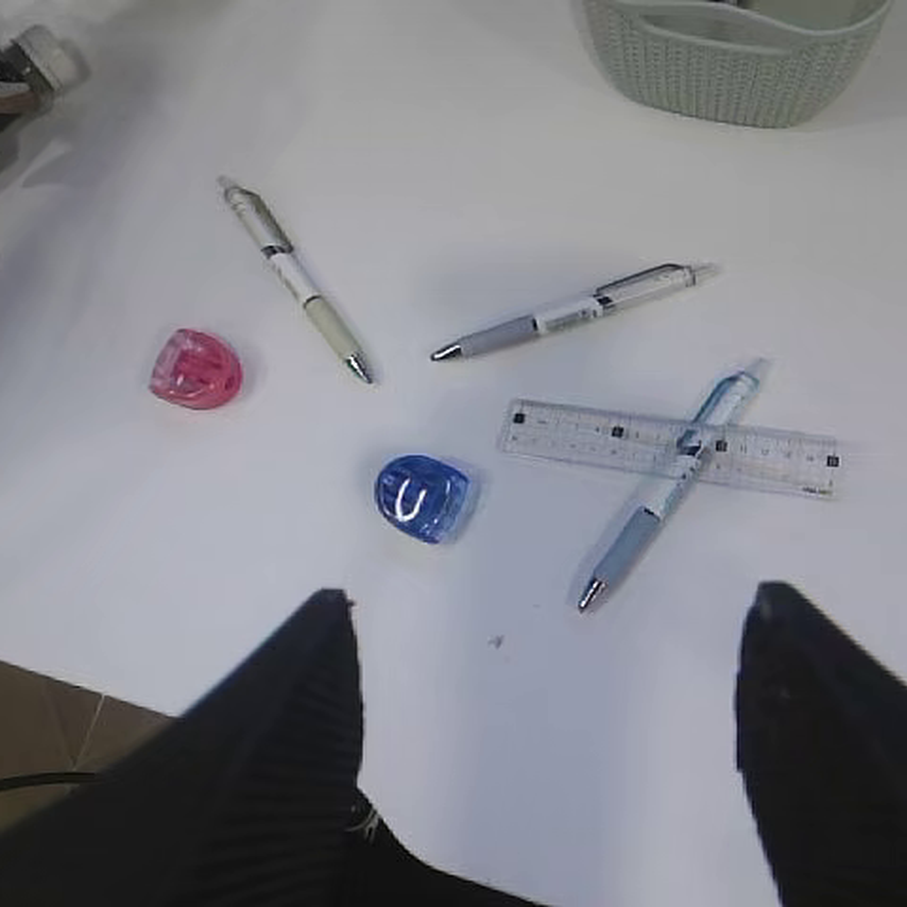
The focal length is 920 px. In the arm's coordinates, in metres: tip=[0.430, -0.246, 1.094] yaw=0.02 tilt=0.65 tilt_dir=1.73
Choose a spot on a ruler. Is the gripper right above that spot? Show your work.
Ruler: at (747, 458)
Where the gripper would land: (600, 616)
Offset right in the picture ≈ 0.069 m
Offset up in the picture ≈ 0.072 m
Picture right, in the arm's axes = (cos(yaw), sin(yaw)) = (cos(0.02), sin(0.02)) = (1.000, 0.020)
Picture up, in the arm's axes = (-sin(yaw), cos(yaw)) = (-0.020, 1.000)
Move = offset right × picture right + offset up × picture up = 0.069 × (1.000, 0.020) + 0.072 × (-0.020, 1.000) = (0.068, 0.073) m
New position = tip + move = (0.430, -0.246) + (0.068, 0.073) = (0.498, -0.173) m
Distance to move = √(0.068² + 0.073²) = 0.100 m
Lined up (within 0.02 m)? 0.100 ≥ 0.02, so no
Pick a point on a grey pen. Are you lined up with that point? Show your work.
Grey pen: at (658, 282)
Where the gripper would land: (600, 616)
Offset right in the picture ≈ 0.032 m
Offset up in the picture ≈ 0.163 m
Picture right, in the arm's axes = (cos(yaw), sin(yaw)) = (cos(0.02), sin(0.02)) = (1.000, 0.020)
Picture up, in the arm's axes = (-sin(yaw), cos(yaw)) = (-0.020, 1.000)
Move = offset right × picture right + offset up × picture up = 0.032 × (1.000, 0.020) + 0.163 × (-0.020, 1.000) = (0.029, 0.164) m
New position = tip + move = (0.430, -0.246) + (0.029, 0.164) = (0.459, -0.082) m
Distance to move = √(0.029² + 0.164²) = 0.167 m
Lined up (within 0.02 m)? 0.167 ≥ 0.02, so no
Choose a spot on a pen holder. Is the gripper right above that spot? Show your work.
Pen holder: at (739, 61)
Where the gripper would land: (600, 616)
Offset right in the picture ≈ 0.071 m
Offset up in the picture ≈ 0.251 m
Picture right, in the arm's axes = (cos(yaw), sin(yaw)) = (cos(0.02), sin(0.02)) = (1.000, 0.020)
Picture up, in the arm's axes = (-sin(yaw), cos(yaw)) = (-0.020, 1.000)
Move = offset right × picture right + offset up × picture up = 0.071 × (1.000, 0.020) + 0.251 × (-0.020, 1.000) = (0.066, 0.252) m
New position = tip + move = (0.430, -0.246) + (0.066, 0.252) = (0.496, 0.006) m
Distance to move = √(0.066² + 0.252²) = 0.260 m
Lined up (within 0.02 m)? 0.260 ≥ 0.02, so no
